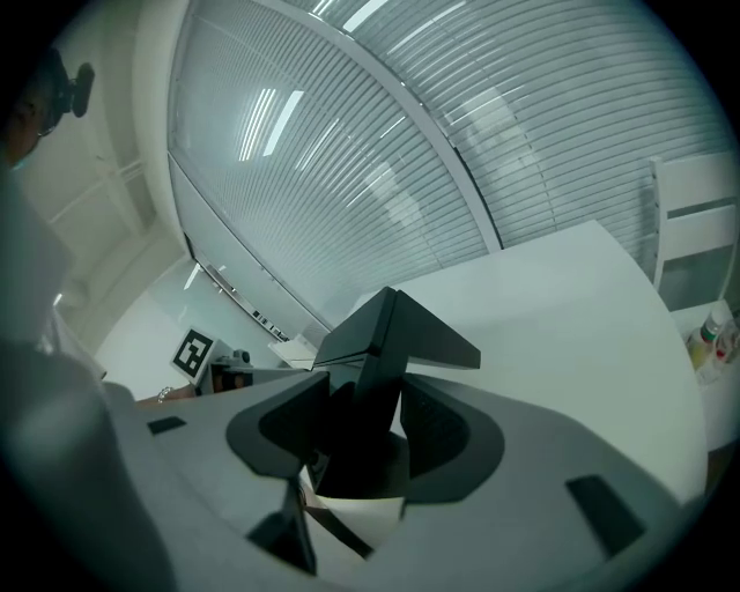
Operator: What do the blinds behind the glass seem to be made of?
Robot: They look like thin slats of metal or plastic.
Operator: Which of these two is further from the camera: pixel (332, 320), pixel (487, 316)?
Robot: pixel (332, 320)
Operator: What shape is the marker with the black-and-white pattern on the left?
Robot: It is square.
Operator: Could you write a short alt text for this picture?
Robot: Fisheye view of a gripper holding a dark angular object near a white table, with blinds behind glass in the background.
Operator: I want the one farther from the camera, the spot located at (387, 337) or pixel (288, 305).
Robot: pixel (288, 305)
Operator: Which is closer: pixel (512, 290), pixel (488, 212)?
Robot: pixel (512, 290)
